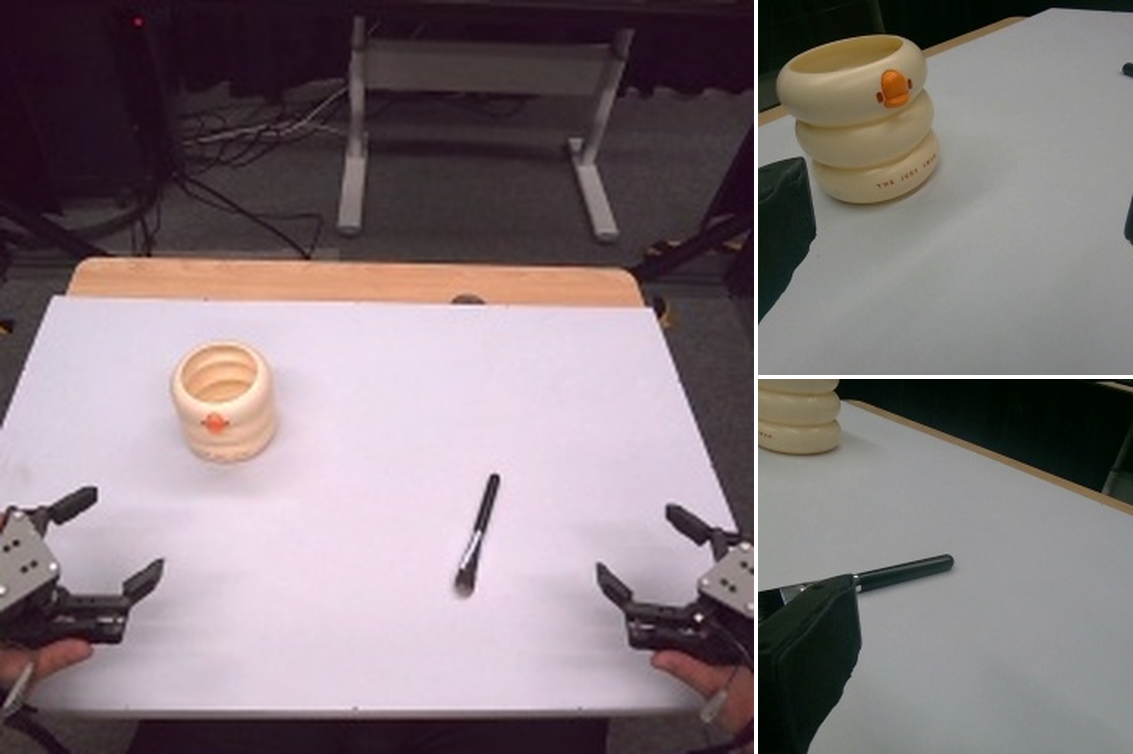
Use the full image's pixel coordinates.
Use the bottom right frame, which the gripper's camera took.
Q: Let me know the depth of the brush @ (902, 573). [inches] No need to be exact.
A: 10 inches from the camera.
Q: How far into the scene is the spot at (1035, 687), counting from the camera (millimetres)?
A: Roughly 186 millimetres from the viewpoint.
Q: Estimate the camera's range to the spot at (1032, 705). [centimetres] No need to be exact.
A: Somewhere near 18 centimetres.
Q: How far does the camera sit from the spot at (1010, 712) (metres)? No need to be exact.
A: It's about 0.17 metres away.
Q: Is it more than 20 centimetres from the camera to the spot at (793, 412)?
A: yes
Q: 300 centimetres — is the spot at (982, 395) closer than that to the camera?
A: yes
